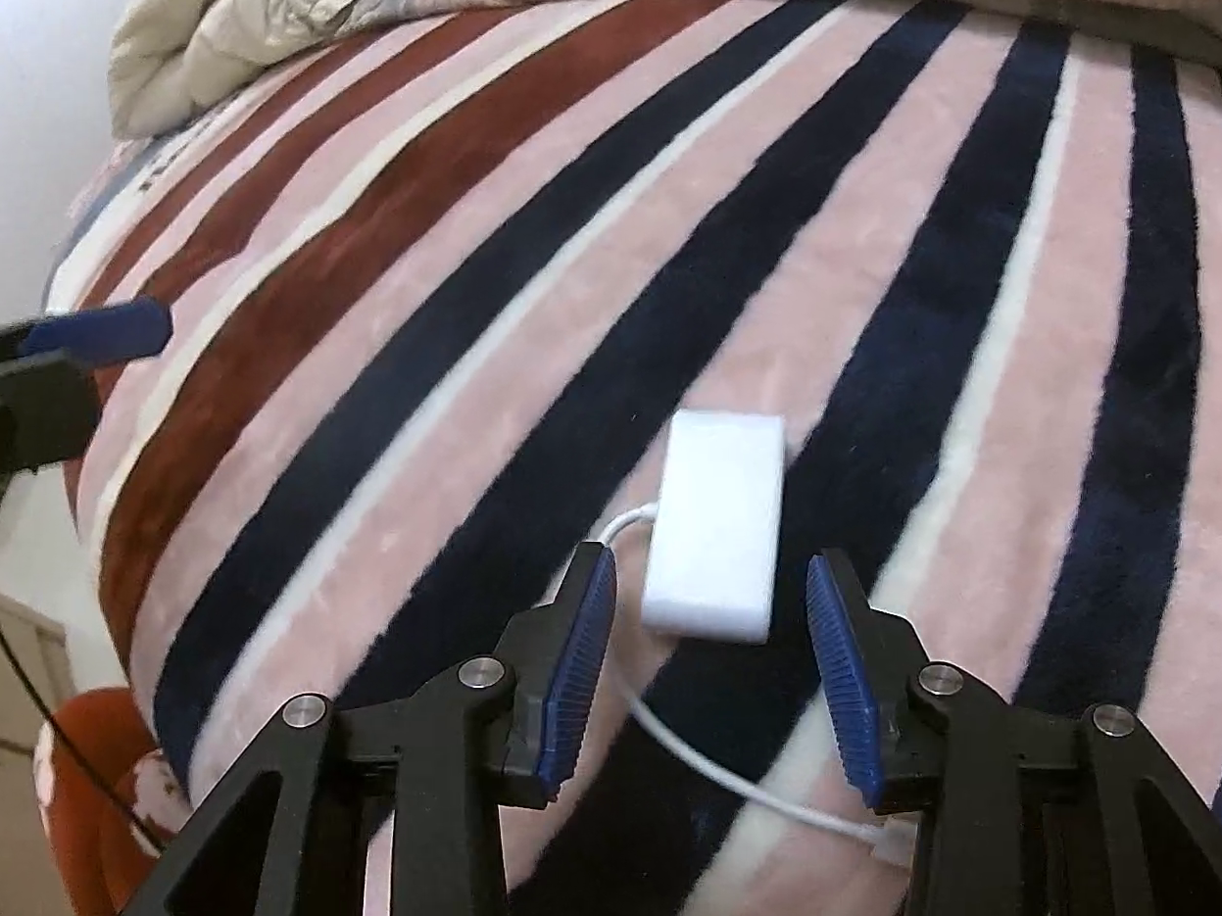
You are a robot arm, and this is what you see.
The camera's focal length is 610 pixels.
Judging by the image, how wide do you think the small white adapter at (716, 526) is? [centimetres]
About 2.6 cm.
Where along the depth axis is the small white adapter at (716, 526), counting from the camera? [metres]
About 0.127 m.
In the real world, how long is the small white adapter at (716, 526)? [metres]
About 0.051 m.
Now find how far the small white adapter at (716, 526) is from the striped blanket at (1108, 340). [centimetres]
About 13.0 cm.
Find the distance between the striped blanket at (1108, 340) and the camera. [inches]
About 6.0 in.
